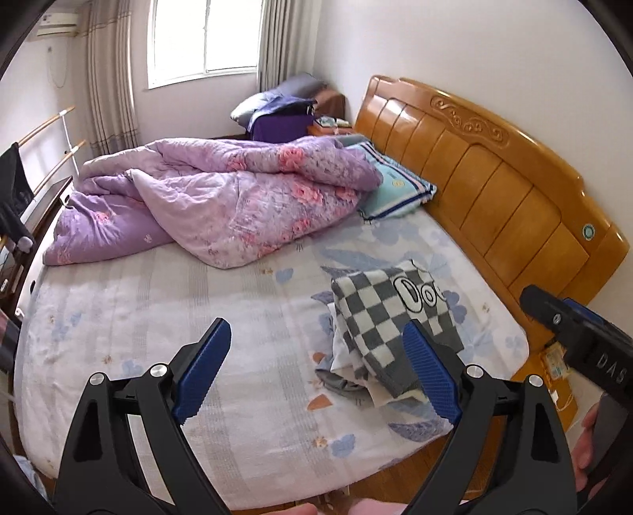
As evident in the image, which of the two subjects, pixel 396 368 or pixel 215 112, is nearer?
pixel 396 368

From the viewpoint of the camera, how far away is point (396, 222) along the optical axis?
3.588ft

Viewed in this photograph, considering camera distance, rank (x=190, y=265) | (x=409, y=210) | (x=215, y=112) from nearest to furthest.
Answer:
(x=190, y=265), (x=409, y=210), (x=215, y=112)

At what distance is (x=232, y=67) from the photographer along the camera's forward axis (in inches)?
89.92

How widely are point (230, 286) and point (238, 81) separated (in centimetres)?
292.5

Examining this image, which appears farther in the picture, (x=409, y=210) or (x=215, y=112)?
(x=215, y=112)

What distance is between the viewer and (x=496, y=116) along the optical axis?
2.364 feet

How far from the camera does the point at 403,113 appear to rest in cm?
122.9

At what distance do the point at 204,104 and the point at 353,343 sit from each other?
10.771ft

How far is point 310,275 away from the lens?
0.84 m

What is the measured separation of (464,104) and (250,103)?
2248 mm

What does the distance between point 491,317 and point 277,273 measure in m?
0.85

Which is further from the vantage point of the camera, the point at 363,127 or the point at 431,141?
the point at 363,127

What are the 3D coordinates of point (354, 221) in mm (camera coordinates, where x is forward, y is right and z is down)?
(1068, 167, -151)

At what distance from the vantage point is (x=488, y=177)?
0.81 metres

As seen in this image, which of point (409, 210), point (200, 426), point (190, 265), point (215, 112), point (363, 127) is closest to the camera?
point (200, 426)

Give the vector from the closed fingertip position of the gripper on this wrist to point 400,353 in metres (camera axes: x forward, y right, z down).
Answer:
(0.376, 0.193, 0.193)

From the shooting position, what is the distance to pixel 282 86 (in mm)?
2354

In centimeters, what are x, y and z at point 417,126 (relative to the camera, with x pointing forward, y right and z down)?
(114.9, 56.9, -72.5)

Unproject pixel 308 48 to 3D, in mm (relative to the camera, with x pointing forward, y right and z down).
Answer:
(2293, -110, -2669)

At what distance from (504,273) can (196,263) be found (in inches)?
48.10

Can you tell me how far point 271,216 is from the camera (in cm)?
83.7

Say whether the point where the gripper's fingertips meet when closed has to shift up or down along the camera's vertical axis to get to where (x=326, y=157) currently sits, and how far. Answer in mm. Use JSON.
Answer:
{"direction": "up", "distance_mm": 404}

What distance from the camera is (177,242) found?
0.82m

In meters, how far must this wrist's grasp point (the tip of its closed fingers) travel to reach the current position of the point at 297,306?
0.64

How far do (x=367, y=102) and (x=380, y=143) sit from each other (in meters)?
0.42

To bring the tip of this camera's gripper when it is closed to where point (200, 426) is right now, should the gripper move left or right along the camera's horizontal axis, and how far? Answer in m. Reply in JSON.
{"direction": "left", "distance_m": 0.298}
